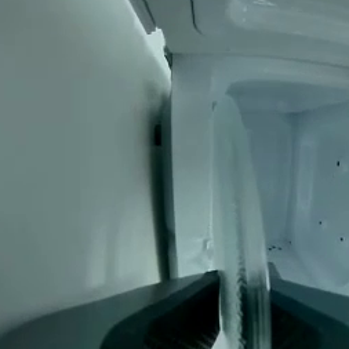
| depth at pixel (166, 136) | 6in |
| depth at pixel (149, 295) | 3in |
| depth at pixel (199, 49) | 5in |
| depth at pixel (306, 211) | 14in |
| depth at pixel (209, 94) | 5in |
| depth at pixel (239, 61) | 5in |
